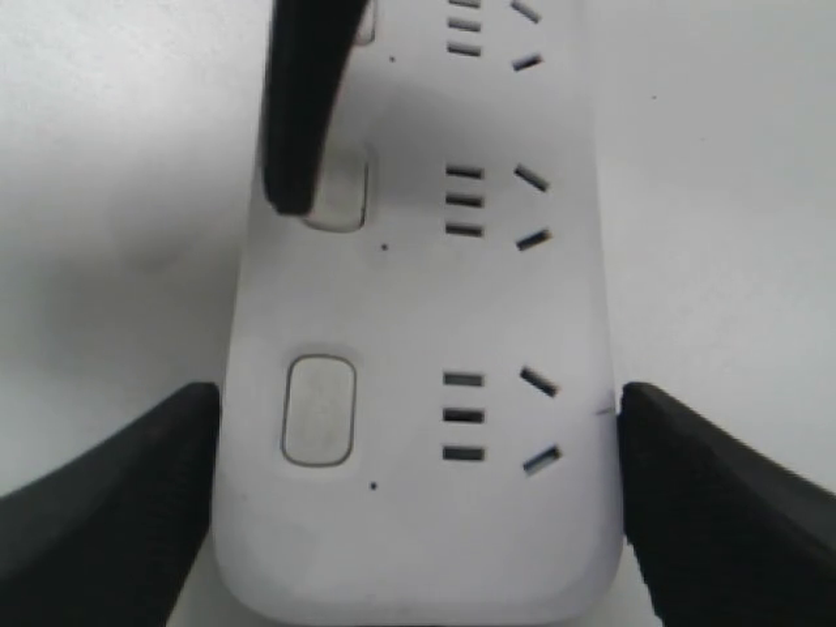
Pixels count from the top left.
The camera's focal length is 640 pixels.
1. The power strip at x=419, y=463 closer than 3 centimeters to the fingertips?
Yes
